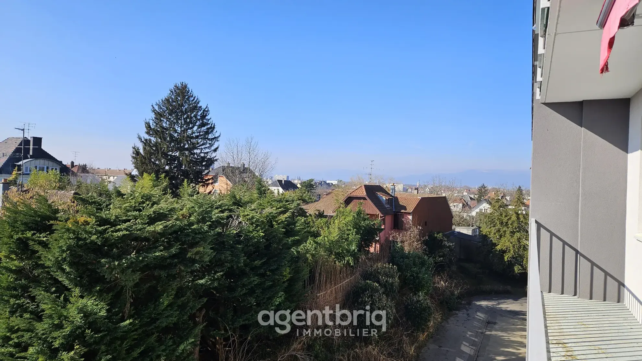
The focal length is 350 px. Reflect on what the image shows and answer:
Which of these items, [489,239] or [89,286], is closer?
[89,286]

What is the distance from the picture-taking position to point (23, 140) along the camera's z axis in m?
29.3

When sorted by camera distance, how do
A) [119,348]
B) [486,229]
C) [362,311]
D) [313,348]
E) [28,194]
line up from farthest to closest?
[486,229] → [28,194] → [362,311] → [313,348] → [119,348]

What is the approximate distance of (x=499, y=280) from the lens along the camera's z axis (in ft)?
65.5

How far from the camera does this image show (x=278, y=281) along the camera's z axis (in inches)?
277

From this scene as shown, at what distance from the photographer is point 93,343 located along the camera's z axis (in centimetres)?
401

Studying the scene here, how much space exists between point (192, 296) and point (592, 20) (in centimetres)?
585

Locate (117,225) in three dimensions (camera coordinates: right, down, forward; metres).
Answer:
(-2.62, 0.58, 4.52)

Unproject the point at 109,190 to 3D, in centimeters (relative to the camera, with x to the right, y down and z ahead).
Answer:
(-342, 16, 566)

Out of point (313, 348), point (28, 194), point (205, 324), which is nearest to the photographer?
point (205, 324)

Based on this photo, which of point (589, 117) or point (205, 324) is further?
point (205, 324)

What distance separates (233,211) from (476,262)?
1863cm

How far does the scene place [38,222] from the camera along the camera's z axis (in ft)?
15.0

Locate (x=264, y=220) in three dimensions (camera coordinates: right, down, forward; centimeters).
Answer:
(-117, 84, 730)

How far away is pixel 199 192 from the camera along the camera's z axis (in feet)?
25.1

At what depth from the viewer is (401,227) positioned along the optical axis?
20.6 metres

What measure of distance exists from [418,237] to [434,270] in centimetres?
178

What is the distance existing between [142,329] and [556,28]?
5.34 metres

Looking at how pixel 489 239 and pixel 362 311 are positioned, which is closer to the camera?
pixel 362 311

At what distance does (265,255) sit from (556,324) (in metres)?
5.00

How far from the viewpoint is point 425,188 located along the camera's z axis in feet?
159

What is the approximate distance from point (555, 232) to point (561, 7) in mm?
3470

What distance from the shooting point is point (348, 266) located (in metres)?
11.5
